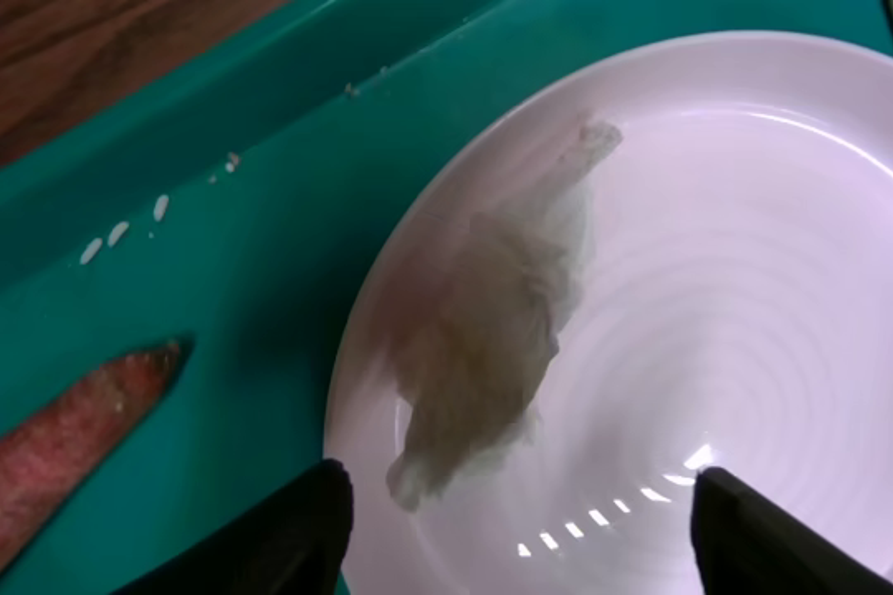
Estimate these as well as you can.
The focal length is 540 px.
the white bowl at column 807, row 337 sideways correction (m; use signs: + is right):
0.08
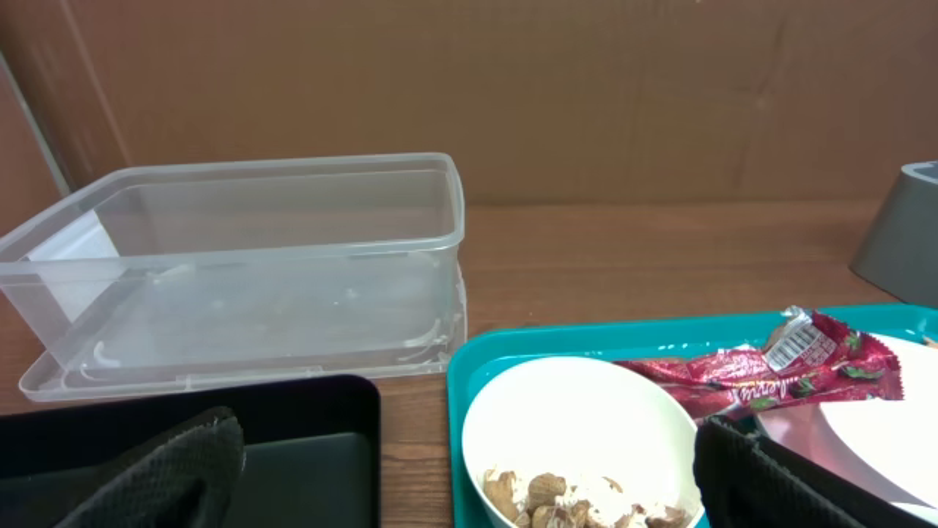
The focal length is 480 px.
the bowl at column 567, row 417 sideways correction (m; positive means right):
0.06
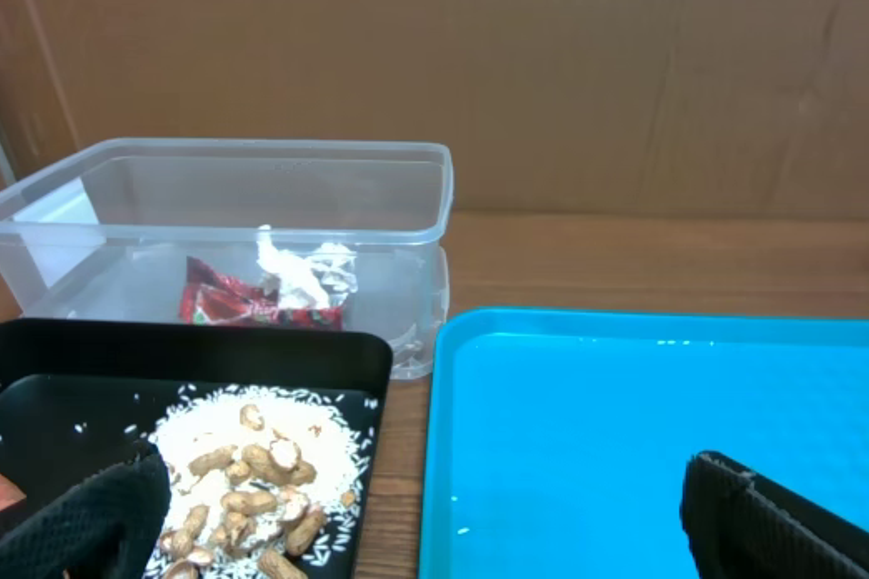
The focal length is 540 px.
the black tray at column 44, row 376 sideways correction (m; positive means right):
-0.26
